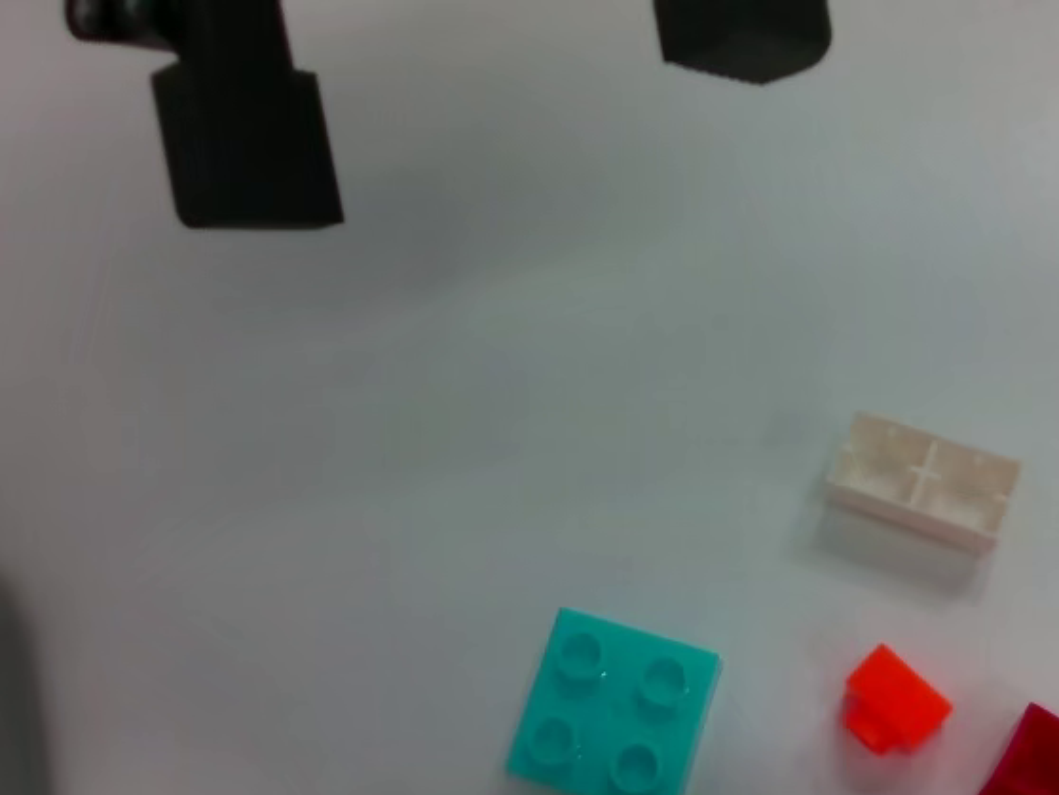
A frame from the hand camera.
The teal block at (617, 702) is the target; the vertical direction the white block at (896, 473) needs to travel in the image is down.
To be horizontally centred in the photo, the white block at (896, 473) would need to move left.
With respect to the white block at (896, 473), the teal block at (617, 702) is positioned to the left in the frame.
